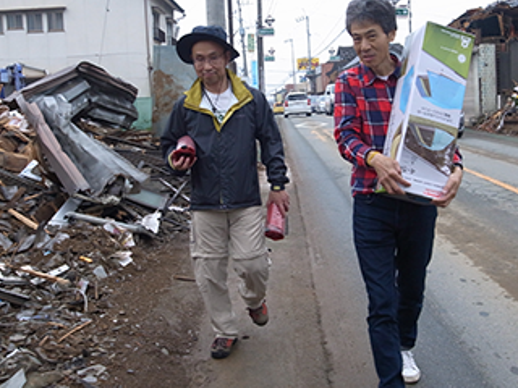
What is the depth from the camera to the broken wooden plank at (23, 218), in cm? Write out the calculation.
Opposite edges: (8, 209), (38, 229)
Actual size parallel to the image plane ~ 37.7 cm
Size in pixels = sqrt((38 - 8)**2 + (229 - 209)**2) = 36 px
Focal length ~ 540 px
Distance from the camera = focal length * actual size / size in pixels = 540 * 37.7 / 36 = 565.5 cm
